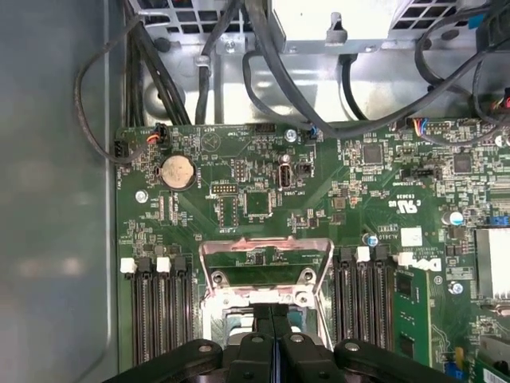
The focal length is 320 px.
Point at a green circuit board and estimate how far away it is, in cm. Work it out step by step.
Position in the image: (234, 183)
Endpoints: (117, 247), (475, 246)
Size in the image = sqrt((475 - 117)^2 + (247 - 246)^2) = 358 px
True size: about 22.5 cm
Depth = focal length * true size / size in the image = 320 * 22.5 / 358 = 20.1 cm
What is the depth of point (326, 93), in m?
0.214
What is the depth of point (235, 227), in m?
0.197
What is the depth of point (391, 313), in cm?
19.0
